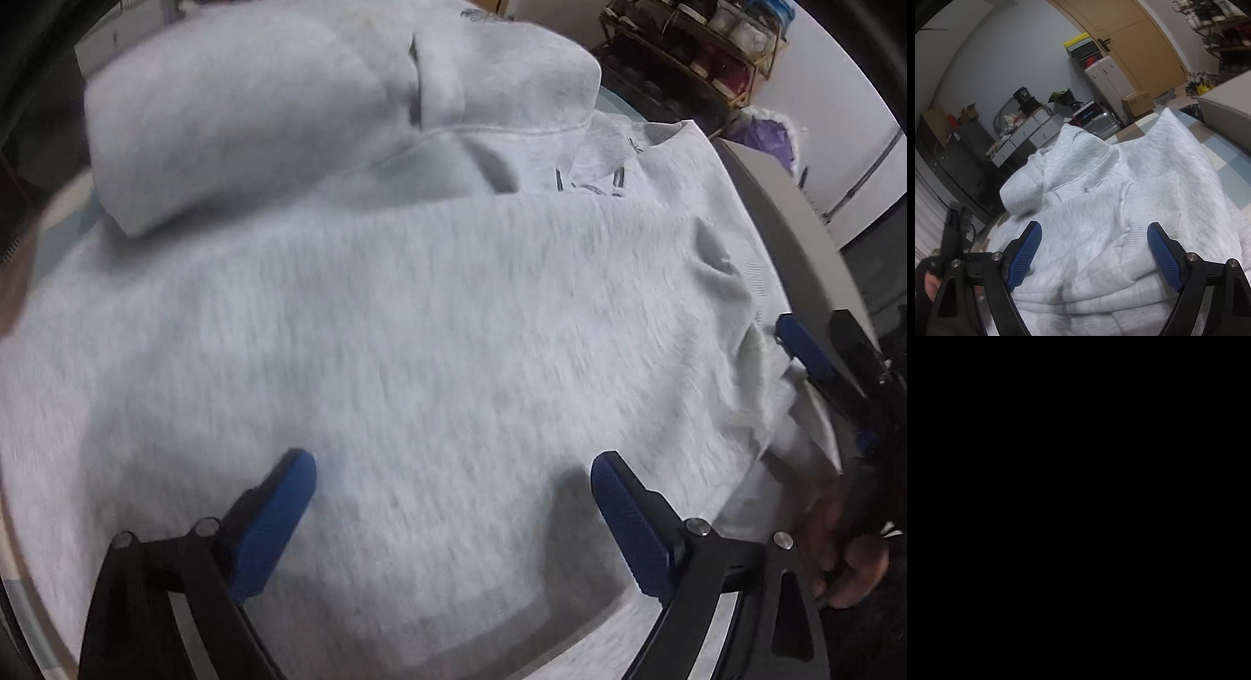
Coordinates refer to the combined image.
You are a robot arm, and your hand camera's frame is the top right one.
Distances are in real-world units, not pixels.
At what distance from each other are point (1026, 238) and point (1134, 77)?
6.814 feet

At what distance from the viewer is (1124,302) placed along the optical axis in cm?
8.3

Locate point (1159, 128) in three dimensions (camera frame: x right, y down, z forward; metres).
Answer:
(0.107, -0.058, 0.202)

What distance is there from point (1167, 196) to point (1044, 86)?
200.5 cm

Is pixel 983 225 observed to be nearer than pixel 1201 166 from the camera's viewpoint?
No

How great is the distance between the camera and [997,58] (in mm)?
1537

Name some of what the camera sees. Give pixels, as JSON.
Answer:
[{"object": "wooden door", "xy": [1128, 38]}, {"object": "ribbed cuff", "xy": [1157, 196]}, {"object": "hoodie", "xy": [1090, 248]}]

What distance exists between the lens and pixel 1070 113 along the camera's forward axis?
1.803 meters

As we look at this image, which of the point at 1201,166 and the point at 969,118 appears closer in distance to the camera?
the point at 1201,166

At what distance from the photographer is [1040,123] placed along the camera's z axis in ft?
5.150

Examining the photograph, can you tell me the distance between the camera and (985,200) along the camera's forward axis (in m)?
2.104

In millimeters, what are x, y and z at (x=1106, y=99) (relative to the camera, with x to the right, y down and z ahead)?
(206, -630, 1353)

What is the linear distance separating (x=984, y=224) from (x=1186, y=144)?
120.97 inches

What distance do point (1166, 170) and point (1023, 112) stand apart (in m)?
1.858

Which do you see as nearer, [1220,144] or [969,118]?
[1220,144]

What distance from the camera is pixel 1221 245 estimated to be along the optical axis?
72 mm

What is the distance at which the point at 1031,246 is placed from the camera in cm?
8.9

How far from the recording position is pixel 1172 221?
0.365 feet
